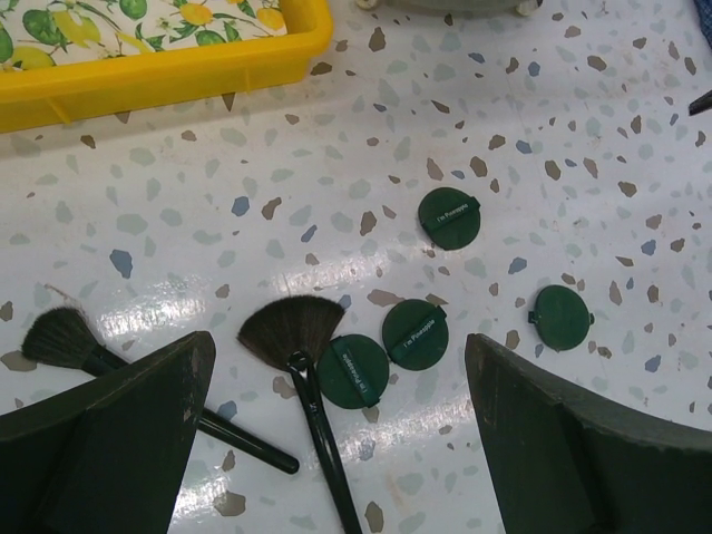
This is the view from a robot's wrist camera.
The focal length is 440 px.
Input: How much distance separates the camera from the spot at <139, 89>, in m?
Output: 0.294m
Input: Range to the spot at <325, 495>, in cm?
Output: 29.3cm
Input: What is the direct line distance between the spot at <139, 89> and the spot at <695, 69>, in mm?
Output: 522mm
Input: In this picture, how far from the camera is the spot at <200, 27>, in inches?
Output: 12.0in
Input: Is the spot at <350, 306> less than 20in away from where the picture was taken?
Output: yes
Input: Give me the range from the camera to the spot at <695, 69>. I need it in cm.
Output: 43.7cm
